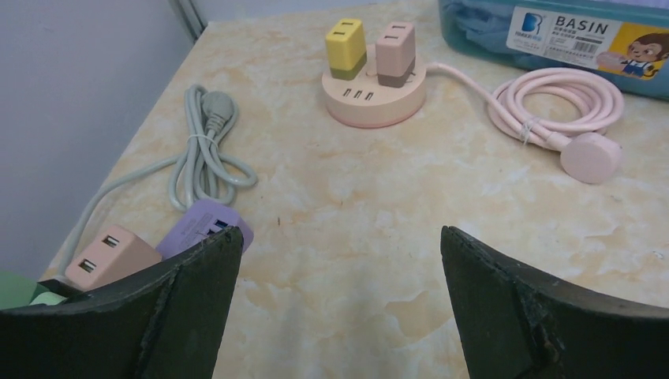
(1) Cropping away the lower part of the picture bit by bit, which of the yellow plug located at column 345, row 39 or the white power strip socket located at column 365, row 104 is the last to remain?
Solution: The yellow plug.
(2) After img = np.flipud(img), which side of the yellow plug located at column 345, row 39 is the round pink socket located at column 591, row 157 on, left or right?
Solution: Right.
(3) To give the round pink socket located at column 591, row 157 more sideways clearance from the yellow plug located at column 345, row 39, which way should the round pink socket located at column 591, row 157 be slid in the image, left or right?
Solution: Right.
